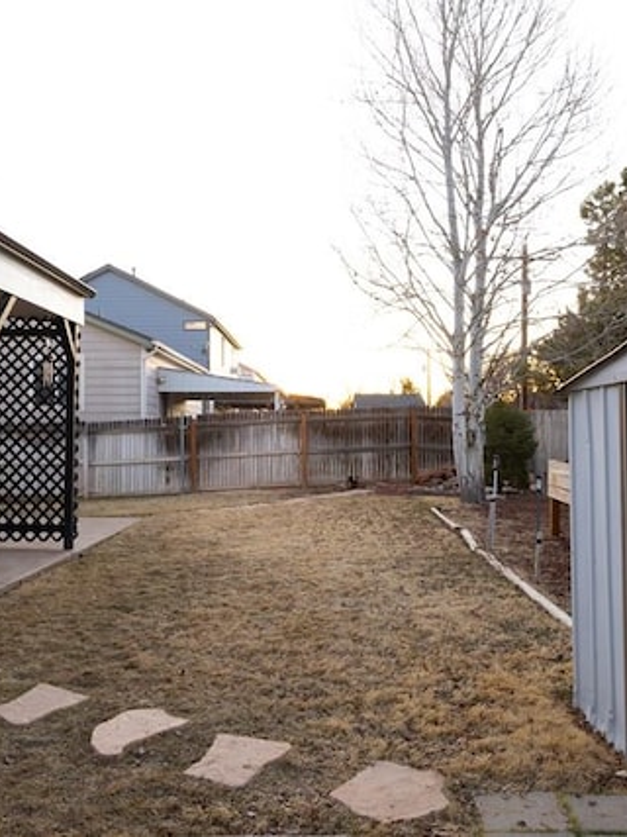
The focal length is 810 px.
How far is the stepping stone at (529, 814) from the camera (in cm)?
295.3
